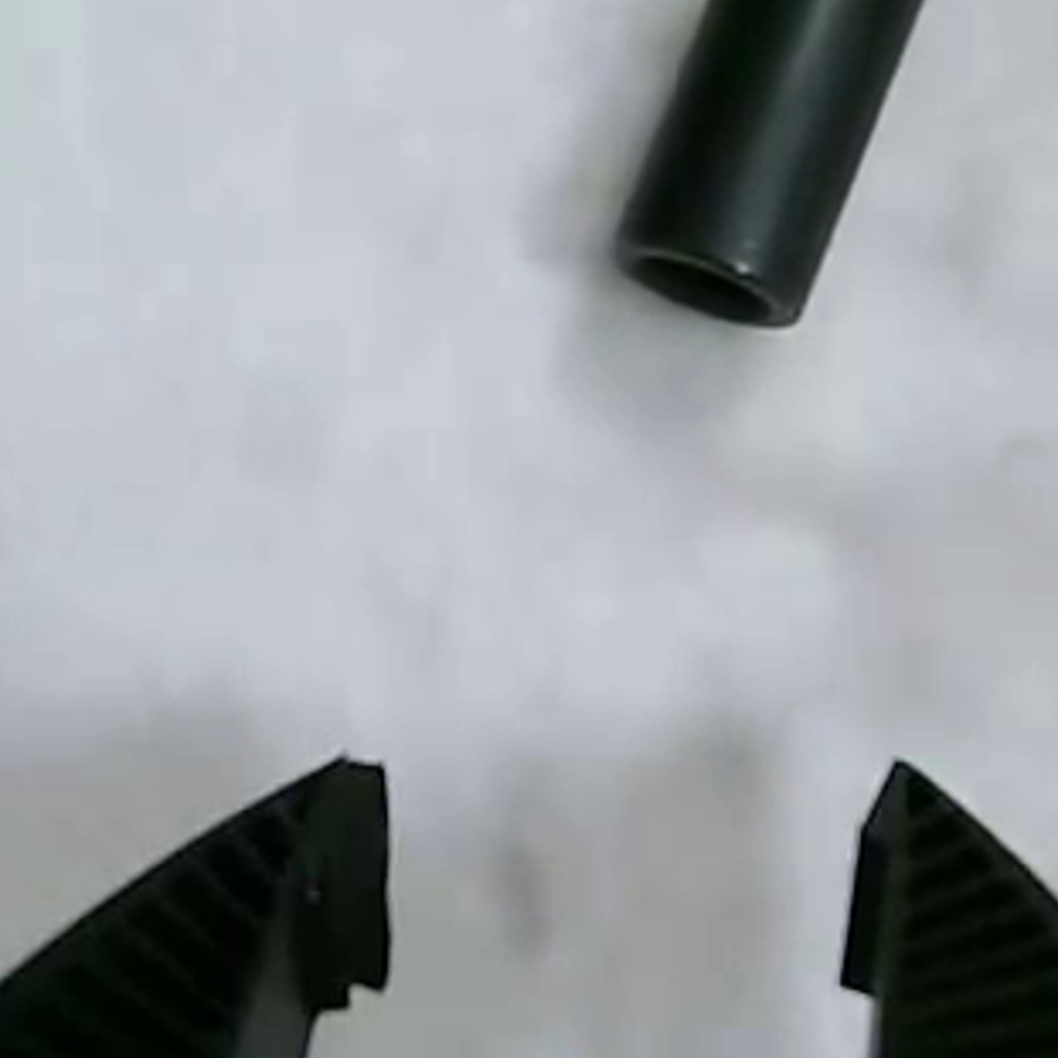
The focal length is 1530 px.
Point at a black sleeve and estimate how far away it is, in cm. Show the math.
Location: (780, 103)
Opposite edges: (685, 61), (869, 134)
Span in pixels = √((869 − 685)² + (134 − 61)²) = 198 px
Real span ≈ 1.7 cm
Depth = focal length × real span / span in pixels = 1530 × 1.7 / 198 = 13.1 cm
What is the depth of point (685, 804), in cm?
14.1
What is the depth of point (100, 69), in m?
0.158
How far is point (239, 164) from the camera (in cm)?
15.5
